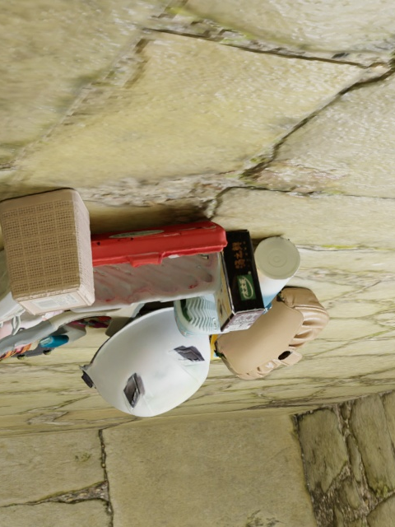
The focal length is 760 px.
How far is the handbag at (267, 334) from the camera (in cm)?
135.9
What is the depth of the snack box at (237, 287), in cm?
101.8
